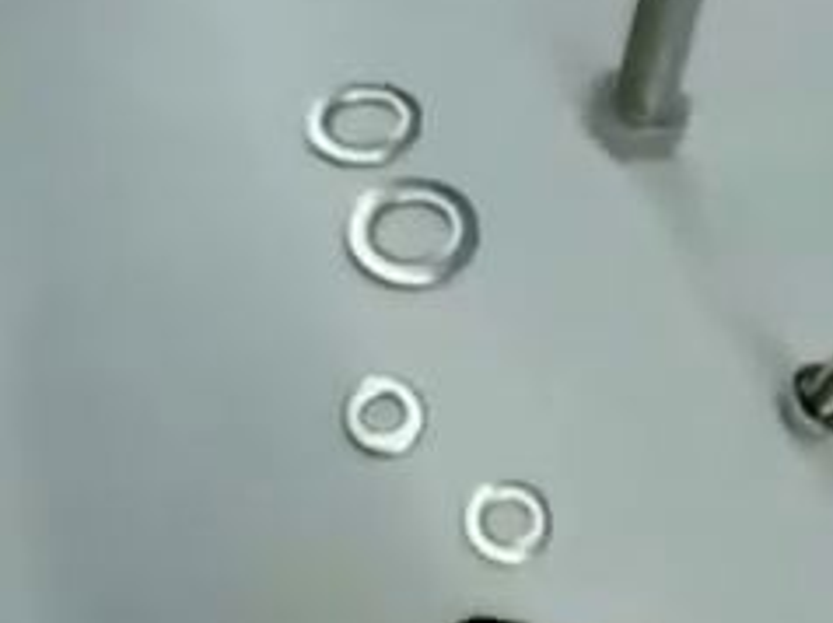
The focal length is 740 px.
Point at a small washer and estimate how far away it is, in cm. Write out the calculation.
Position in the image: (397, 103)
Edge pixels: (306, 126), (421, 126)
Span in the image = 421 − 306 = 115 px
Physical span ≈ 3.6 cm
Depth = focal length × physical span ÷ span in the image = 740 × 3.6 ÷ 115 = 23.2 cm
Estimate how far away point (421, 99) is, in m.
0.232
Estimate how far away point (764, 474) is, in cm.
16.9
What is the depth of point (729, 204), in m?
0.212
